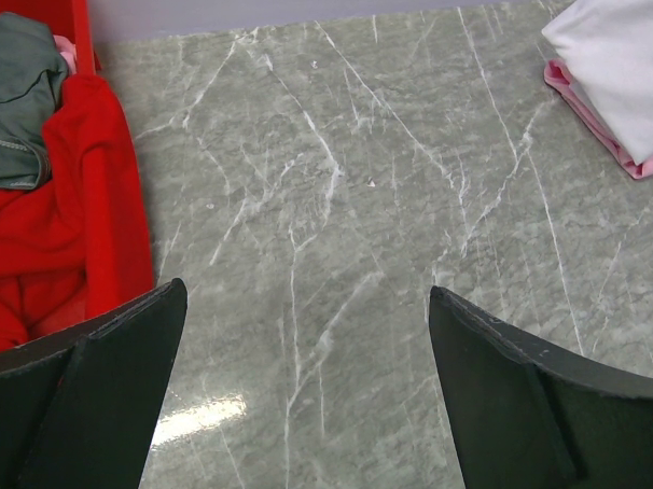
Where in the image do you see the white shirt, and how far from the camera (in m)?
(625, 57), 0.487 m

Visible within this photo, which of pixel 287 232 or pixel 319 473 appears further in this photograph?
pixel 287 232

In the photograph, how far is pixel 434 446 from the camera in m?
0.354

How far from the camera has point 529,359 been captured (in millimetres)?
84

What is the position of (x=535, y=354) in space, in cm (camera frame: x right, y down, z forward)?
(4.3, 2.3, 8.7)

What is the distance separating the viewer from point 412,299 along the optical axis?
41.5 centimetres

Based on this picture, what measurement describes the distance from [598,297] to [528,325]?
0.095m

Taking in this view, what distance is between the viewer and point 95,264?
306 millimetres

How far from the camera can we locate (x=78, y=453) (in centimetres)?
8.5

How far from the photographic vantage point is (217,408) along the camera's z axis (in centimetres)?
34.5

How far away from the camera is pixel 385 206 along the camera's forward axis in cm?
46.3

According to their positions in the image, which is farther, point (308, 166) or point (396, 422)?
point (308, 166)

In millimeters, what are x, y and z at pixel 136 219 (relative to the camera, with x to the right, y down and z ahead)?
(-166, -22, 366)

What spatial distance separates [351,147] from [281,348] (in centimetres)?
25.0

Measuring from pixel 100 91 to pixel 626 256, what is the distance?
0.572 metres

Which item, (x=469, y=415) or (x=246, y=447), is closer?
(x=469, y=415)

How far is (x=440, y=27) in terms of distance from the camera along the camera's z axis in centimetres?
63.2

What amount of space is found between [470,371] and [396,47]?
58.0 cm
